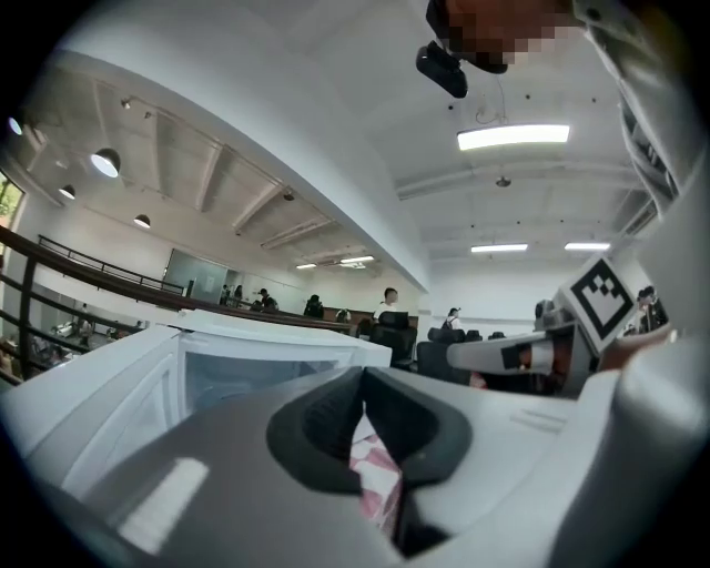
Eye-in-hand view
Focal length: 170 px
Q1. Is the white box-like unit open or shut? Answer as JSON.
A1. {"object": "white box-like unit", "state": "open"}

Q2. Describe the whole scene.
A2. A gripper with dark jaws is in the foreground, with a pink and white patterned item between its tips and a white box-like unit just beyond it. Another device with a black and white square marker is on the right. Behind them is a large, bright room with white walls, ceiling lights, a dark railing, black chairs and several people.

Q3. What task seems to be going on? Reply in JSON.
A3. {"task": "handling a pink and white patterned item with a gripper near a white box-like unit"}

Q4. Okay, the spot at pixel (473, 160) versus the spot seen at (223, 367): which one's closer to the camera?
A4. The spot seen at (223, 367) is closer.

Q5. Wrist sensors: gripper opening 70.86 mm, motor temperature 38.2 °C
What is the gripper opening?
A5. The gripper opening is 70.86 mm.

